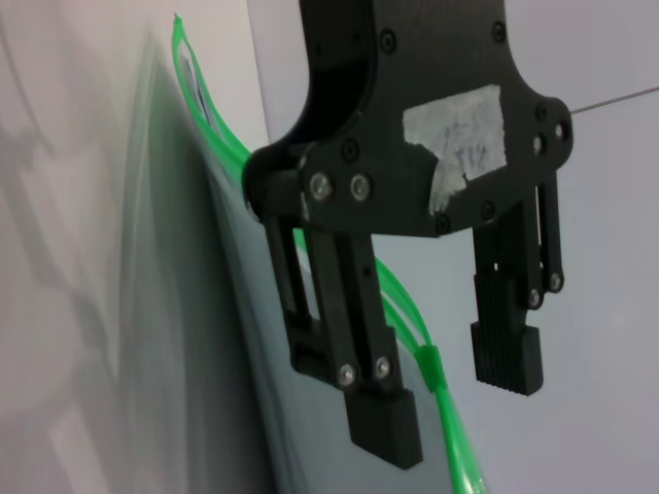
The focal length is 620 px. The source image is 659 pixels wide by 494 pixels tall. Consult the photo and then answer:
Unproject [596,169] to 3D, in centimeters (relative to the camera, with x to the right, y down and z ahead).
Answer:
(19.1, -5.8, 46.2)

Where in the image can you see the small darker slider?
(431,364)

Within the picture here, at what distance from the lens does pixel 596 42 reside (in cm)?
48.1

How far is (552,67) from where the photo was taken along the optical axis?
0.490 m

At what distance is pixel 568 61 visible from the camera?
487 mm

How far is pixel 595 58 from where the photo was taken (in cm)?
48.1

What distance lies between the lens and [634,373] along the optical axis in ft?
1.402

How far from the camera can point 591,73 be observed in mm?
481

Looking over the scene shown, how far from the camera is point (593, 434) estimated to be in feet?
1.418

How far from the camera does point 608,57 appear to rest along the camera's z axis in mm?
478

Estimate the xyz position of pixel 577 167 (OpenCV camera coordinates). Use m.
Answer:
(0.178, -0.060, 0.464)
